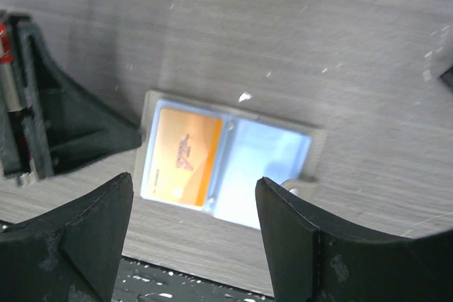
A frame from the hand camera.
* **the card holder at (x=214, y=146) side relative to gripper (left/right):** right
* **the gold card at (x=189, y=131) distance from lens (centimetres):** 23.8
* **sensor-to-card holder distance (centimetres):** 24.0
